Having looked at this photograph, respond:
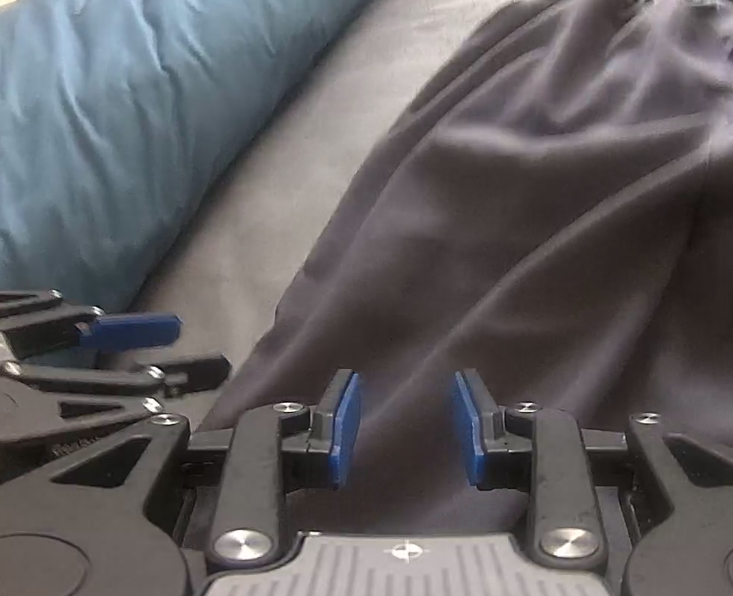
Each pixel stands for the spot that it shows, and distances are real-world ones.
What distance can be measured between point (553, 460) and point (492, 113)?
244mm

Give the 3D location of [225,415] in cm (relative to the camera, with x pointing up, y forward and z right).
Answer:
(-6.9, 31.0, -8.2)

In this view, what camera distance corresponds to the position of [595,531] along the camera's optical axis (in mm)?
58

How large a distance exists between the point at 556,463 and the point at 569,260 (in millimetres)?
137

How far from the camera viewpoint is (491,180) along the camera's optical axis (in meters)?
0.253

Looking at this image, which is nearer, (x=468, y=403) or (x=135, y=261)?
(x=468, y=403)

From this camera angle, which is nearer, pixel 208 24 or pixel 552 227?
pixel 552 227

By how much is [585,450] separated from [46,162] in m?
0.427

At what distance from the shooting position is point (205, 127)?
0.430 m

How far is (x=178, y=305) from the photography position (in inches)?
16.21

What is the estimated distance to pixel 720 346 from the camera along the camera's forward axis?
16.1cm

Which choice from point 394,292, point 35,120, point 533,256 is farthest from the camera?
point 35,120

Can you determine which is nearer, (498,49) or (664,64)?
(664,64)

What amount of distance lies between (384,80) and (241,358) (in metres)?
0.245

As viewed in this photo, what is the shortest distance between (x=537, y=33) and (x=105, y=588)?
1.099 ft

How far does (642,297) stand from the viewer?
0.181 m

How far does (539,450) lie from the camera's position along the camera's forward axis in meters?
0.082

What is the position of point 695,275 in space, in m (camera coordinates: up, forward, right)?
(0.006, 0.172, 0.116)

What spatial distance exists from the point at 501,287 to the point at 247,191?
0.939 feet

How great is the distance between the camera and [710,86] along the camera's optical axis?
7.79 inches

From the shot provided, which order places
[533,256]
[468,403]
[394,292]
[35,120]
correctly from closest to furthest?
[468,403]
[533,256]
[394,292]
[35,120]

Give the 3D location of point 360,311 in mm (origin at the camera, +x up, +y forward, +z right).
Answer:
(-7, 276, -3)

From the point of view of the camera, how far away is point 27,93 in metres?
0.386
